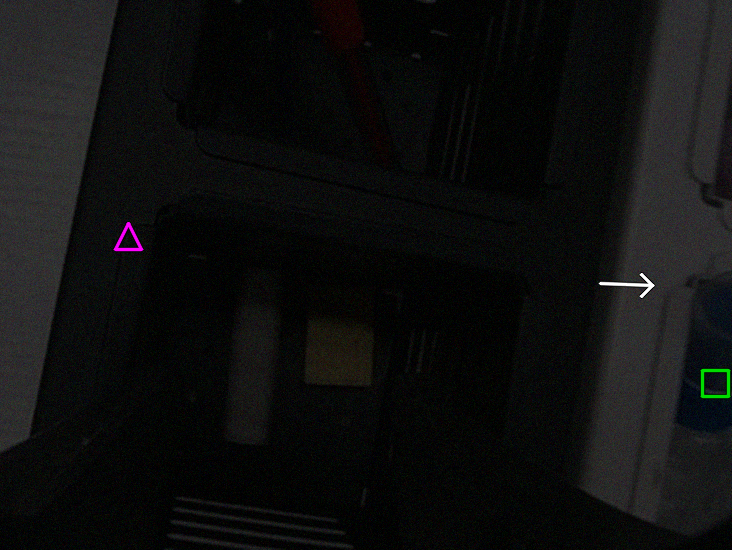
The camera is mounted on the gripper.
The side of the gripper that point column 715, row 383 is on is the right.
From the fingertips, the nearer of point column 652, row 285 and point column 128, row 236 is point column 128, row 236.
